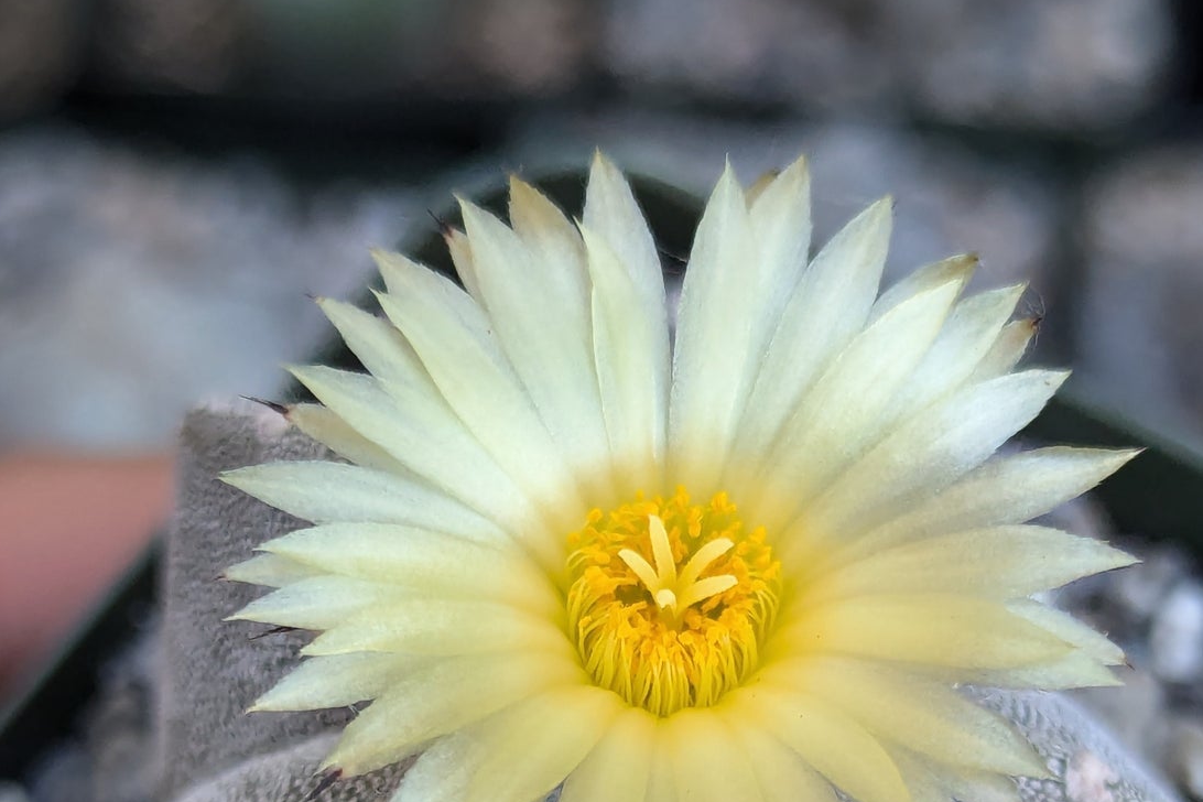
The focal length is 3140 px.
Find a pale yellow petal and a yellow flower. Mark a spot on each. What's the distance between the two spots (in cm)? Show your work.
Pale yellow petal: at (922, 635), depth ≈ 14.5 cm
Yellow flower: at (675, 554), depth ≈ 15.2 cm
Gap across the image ≈ 1.2 cm
Depth gap = 15.2 - 14.5 = 0.7 cm
Distance = sqrt(gap across the image^2 + depth gap^2) = sqrt(1.2^2 + 0.7^2) = 1.4 cm
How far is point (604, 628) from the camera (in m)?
0.149
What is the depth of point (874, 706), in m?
0.144
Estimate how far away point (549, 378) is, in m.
0.155
